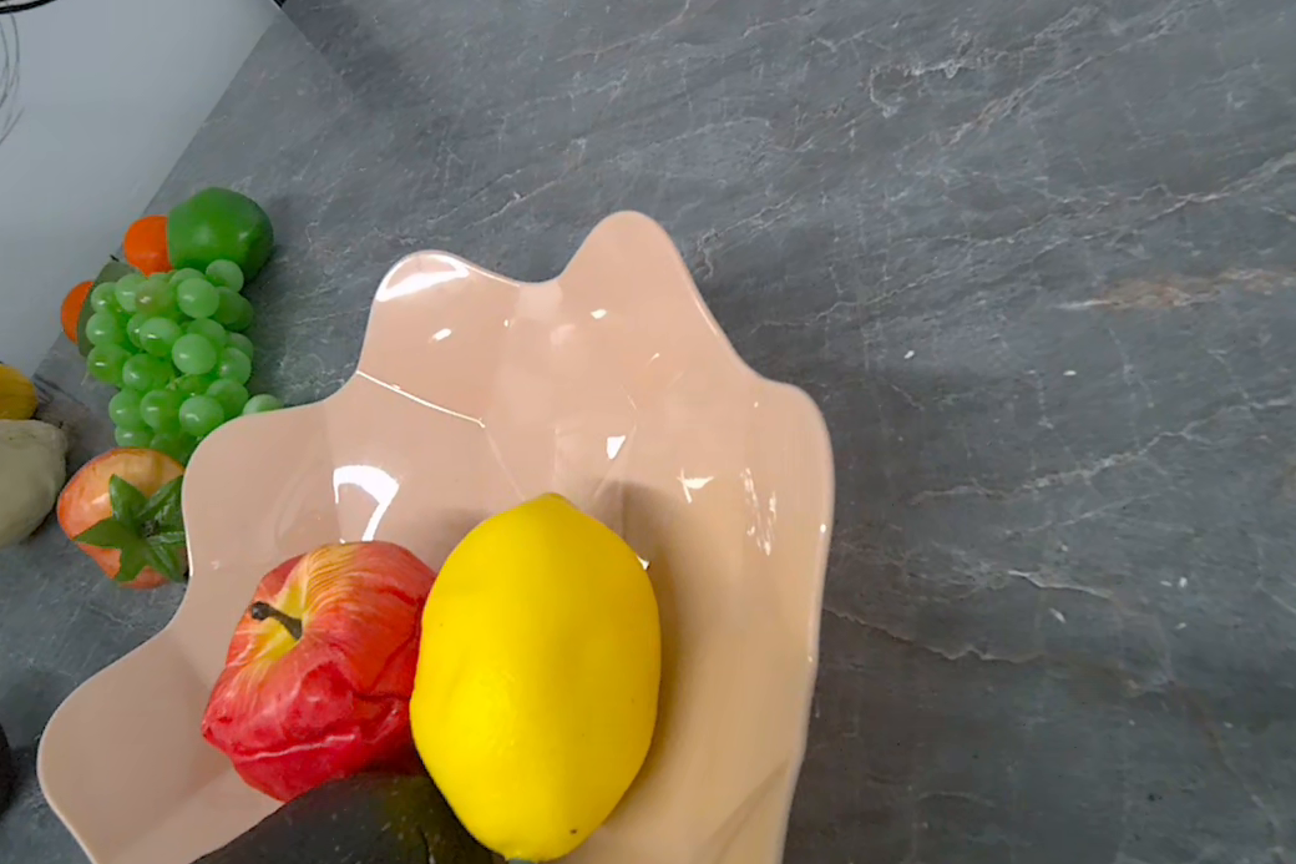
Which way, right or left in the image, would the glossy yellow lemon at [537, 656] be shoved if the streaked red plastic apple were pushed straight into it? -> Right.
Starting at the glossy yellow lemon in the picture, which horizontal direction leads away from the streaked red plastic apple, left or right? -> Right.
